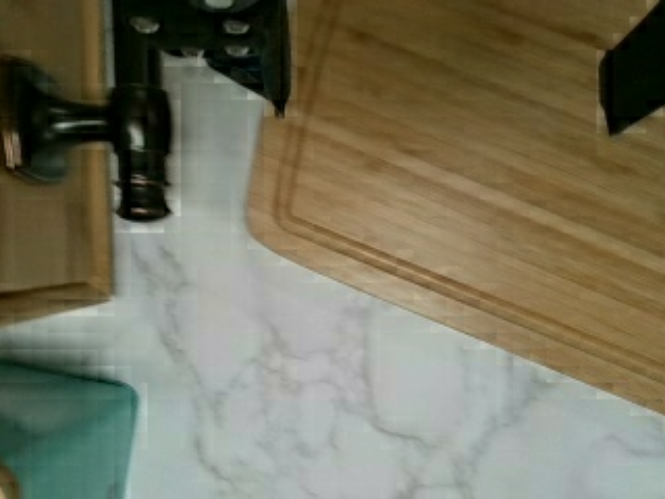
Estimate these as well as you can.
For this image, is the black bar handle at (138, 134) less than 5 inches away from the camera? no
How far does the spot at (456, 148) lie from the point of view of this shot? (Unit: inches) approx. 13.7 inches
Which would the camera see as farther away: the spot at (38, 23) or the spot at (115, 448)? the spot at (115, 448)
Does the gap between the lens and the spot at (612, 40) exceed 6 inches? yes
